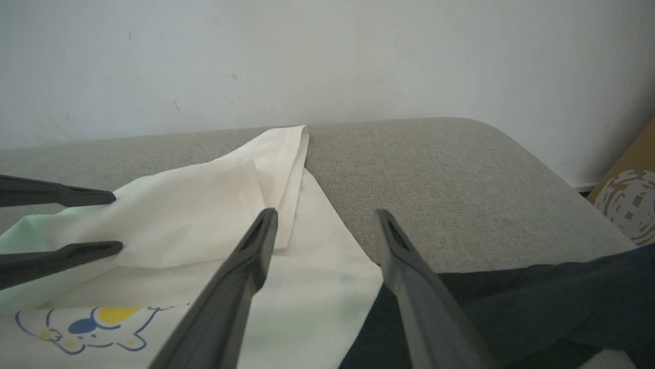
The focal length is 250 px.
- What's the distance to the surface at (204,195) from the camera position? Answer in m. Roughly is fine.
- approximately 0.21 m
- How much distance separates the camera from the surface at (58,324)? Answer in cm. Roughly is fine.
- approximately 15 cm
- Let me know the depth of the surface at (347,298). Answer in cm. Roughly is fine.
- approximately 17 cm
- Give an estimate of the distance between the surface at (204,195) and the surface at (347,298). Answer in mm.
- approximately 137 mm
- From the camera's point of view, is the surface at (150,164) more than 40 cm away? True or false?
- false
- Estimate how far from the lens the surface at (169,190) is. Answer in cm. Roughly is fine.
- approximately 20 cm
